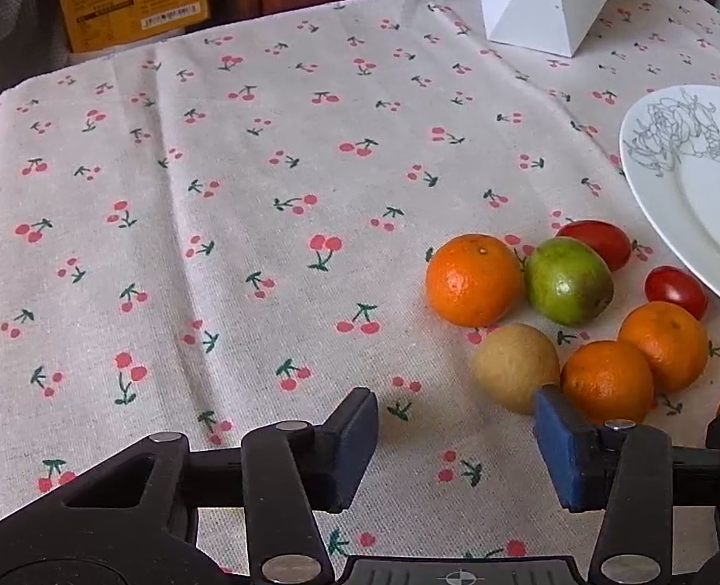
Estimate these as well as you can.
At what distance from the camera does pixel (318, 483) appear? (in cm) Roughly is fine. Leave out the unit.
10

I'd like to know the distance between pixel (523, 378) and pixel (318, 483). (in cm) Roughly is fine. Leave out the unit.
8

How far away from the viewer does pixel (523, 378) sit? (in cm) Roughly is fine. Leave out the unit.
16

